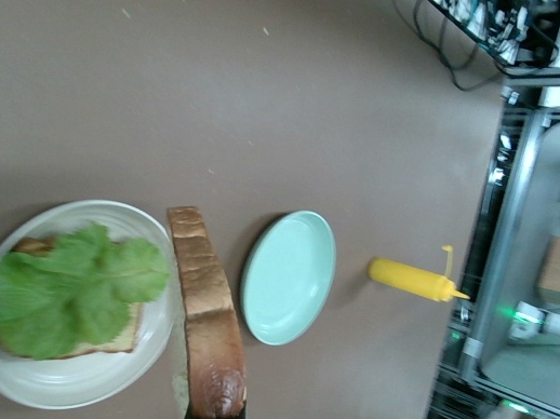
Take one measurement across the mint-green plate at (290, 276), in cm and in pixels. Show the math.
Real size ≈ 20.0 cm
Edges: (265, 343), (309, 210)
Size in pixels = √((309 - 265)² + (343 - 210)²) = 140 px
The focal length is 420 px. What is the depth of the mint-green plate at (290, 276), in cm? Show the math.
Distance = focal length · real size / size in pixels = 420 · 20.0 / 140 = 60.0 cm
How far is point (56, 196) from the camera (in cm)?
35.9
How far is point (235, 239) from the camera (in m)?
0.53
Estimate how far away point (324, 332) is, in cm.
77.0
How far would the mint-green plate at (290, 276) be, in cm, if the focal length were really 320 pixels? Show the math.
Distance = focal length · real size / size in pixels = 320 · 20.0 / 140 = 45.7 cm
